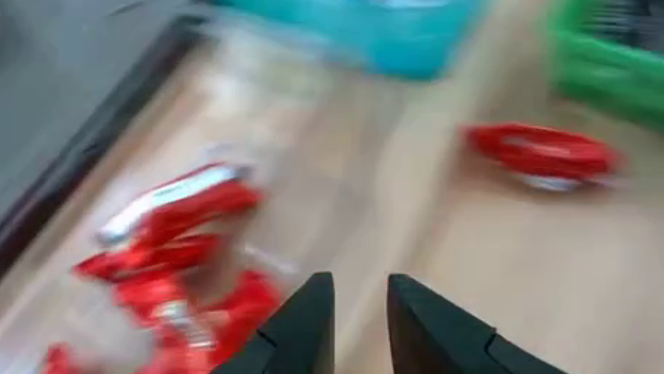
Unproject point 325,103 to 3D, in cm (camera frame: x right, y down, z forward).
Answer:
(-0.5, -5.6, 32.2)

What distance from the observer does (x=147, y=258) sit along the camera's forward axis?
0.24m

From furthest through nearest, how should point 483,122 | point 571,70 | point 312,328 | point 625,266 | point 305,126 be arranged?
point 305,126 → point 483,122 → point 571,70 → point 625,266 → point 312,328

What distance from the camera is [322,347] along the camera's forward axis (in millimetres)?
70

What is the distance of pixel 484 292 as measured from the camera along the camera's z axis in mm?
239

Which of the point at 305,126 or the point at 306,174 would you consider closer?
the point at 306,174

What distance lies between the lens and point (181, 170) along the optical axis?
1.043 feet

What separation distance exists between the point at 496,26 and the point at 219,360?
0.27 m

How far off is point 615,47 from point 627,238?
0.308ft

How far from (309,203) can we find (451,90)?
0.12 metres

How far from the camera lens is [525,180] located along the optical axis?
264 mm

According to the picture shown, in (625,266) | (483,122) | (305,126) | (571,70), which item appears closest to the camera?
(625,266)

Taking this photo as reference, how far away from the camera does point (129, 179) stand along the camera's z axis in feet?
1.06

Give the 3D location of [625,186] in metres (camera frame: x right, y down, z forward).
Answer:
(0.156, 0.000, 0.252)

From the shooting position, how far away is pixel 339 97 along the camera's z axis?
0.32 m

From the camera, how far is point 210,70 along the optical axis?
36.1cm

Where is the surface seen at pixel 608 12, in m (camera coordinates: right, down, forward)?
(0.148, -0.093, 0.259)

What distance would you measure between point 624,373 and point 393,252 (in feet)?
0.39

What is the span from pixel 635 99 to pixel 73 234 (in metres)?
0.35

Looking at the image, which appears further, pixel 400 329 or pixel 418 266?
pixel 418 266

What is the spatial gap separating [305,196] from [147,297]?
0.11m

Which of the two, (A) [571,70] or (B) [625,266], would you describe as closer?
(B) [625,266]

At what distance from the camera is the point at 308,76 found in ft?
1.11
